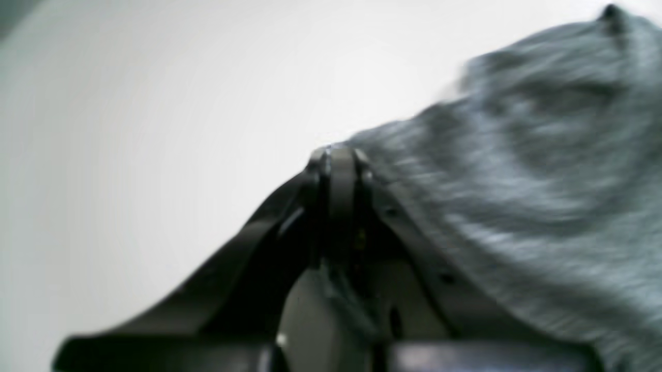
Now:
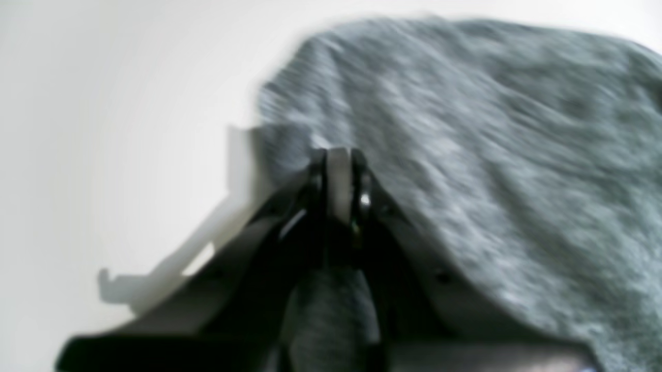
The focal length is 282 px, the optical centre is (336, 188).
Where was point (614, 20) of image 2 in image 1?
out of view
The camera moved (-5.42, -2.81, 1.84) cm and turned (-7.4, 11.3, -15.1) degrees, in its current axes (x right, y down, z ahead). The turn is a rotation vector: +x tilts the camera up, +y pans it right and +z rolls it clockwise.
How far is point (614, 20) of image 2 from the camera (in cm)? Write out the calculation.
Same point in image 1: out of view, so can't triangulate
Depth ≈ 14.4 cm
